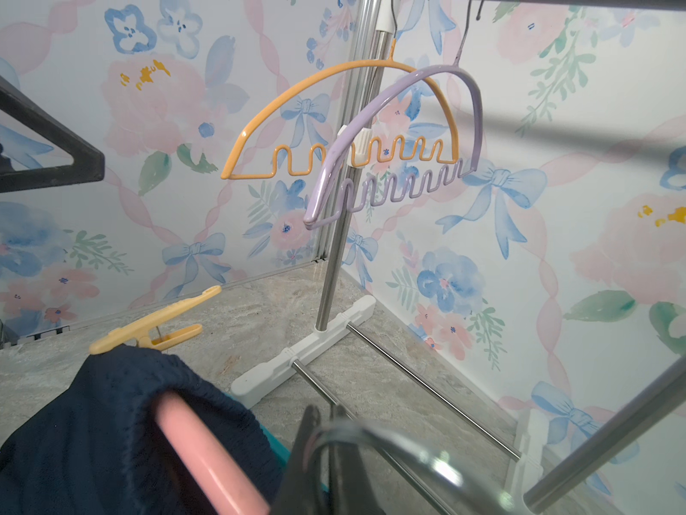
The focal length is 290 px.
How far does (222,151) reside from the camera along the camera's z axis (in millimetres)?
593

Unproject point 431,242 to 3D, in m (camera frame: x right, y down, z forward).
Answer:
(0.200, -0.032, 0.670)

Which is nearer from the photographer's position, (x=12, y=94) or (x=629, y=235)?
(x=12, y=94)

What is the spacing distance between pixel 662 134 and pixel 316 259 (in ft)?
2.468

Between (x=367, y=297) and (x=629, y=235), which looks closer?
(x=629, y=235)

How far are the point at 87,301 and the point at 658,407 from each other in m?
0.862

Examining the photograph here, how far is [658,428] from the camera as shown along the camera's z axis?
1.484 feet

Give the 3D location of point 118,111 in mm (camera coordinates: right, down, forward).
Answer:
(-361, -218, 448)

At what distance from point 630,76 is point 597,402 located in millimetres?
466

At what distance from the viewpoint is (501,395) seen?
60.9 centimetres

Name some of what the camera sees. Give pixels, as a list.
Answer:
- light orange clothespin [147, 329]

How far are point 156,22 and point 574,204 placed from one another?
70.3 centimetres

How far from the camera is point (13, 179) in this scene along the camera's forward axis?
0.152 meters

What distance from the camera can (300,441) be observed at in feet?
0.260

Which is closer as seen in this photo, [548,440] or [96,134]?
[96,134]

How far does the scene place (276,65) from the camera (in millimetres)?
581

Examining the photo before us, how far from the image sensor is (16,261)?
458mm

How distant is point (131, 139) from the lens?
478 mm
